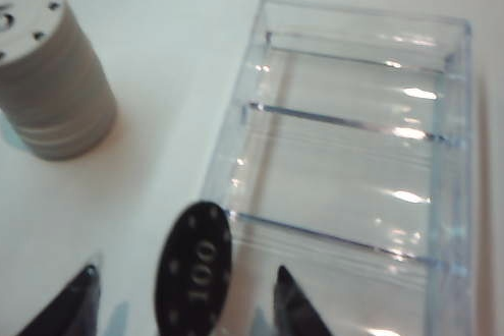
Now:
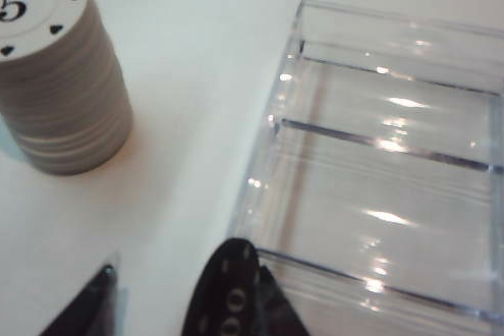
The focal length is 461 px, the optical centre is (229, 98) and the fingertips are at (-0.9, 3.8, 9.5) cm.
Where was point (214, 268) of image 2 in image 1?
[183, 223]
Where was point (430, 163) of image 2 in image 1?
[379, 135]
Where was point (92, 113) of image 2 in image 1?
[76, 106]
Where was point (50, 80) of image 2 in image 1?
[37, 79]
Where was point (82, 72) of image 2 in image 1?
[64, 71]
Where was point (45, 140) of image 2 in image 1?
[39, 130]
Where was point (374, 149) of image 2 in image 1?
[330, 125]
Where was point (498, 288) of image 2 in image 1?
[433, 238]
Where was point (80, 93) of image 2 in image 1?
[64, 89]
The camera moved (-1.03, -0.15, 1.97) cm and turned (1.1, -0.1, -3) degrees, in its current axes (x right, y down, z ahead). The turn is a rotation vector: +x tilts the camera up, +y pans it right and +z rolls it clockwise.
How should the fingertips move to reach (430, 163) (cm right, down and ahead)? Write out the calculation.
In image 1: (379, 135)
Lens distortion: small
Without the rotation = (379, 135) rotated by (-1.1, 0.1, 3) degrees = (378, 152)
Disparity in x = 378 - 430 = -52 px
Pixels from centre = 378 - 229 = 149 px
Depth = (focal length * move right - pixels from centre * move ahead) / disparity = (461 * (-1.03) - 149 * 1.97) / (-52) = (-474.83 - 293.53) / (-52) = -768.36 / (-52) = 14.8 cm
Right of the camera = (x - centre x) * depth / focal length = (430 - 229) * 14.8 / 461 = 6.5 cm
Down from the camera = (y - centre y) * depth / focal length = (163 - 98) * 14.8 / 461 = 2.1 cm
From the fingertips = (right, down, depth) - fingertips = (6.5, 2.1, 14.8) - (-0.9, 3.8, 9.5) = (7.4, -1.7, 5.3) cm
Would closing now pinch that exact spot? no
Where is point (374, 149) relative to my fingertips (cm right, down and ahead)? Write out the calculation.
In image 1: (330, 125)
Lens distortion: small
Without the rotation = (330, 125) rotated by (-1.1, 0.1, 3) degrees = (329, 139)
Disparity in x = 329 - 374 = -45 px
Pixels from centre = 329 - 229 = 100 px
Depth = (focal length * move right - pixels from centre * move ahead) / disparity = (461 * (-1.03) - 100 * 1.97) / (-45) = (-474.83 - 197) / (-45) = -671.83 / (-45) = 14.9 cm
Right of the camera = (x - centre x) * depth / focal length = (374 - 229) * 14.9 / 461 = 4.7 cm
Down from the camera = (y - centre y) * depth / focal length = (149 - 98) * 14.9 / 461 = 1.6 cm
From the fingertips = (right, down, depth) - fingertips = (4.7, 1.6, 14.9) - (-0.9, 3.8, 9.5) = (5.6, -2.2, 5.4) cm
Would closing now pinch that exact spot? no
